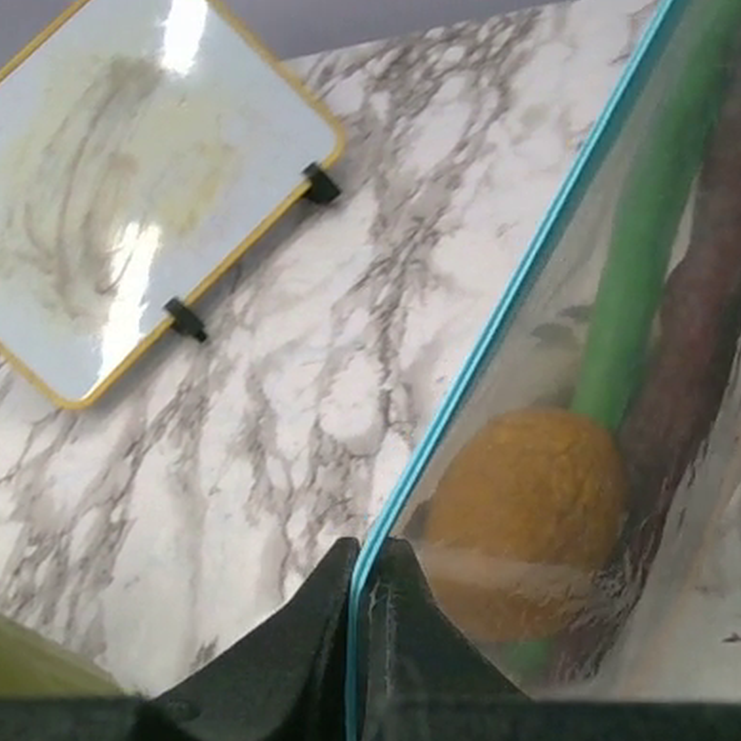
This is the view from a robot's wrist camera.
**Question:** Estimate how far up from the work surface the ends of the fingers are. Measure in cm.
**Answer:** The drop is 27.2cm.

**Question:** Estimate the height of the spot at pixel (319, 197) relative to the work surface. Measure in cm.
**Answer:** It's 1.5cm up.

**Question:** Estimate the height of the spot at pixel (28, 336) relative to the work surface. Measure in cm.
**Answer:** Its height is 6.7cm.

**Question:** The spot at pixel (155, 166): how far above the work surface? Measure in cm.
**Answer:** It's 8.6cm up.

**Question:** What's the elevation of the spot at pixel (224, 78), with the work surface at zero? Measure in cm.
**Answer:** Its height is 9.6cm.

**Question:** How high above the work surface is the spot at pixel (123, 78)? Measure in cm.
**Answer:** It's 12.9cm up.

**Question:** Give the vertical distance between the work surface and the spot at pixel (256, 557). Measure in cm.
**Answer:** It's 0.0cm up.

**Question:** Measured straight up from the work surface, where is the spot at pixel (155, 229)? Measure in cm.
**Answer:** Its height is 6.3cm.

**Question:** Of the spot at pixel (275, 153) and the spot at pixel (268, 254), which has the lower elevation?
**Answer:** It's the spot at pixel (268, 254).

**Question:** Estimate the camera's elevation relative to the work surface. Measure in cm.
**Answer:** It's 39.6cm up.

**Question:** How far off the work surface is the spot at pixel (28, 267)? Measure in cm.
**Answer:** It's 9.2cm up.

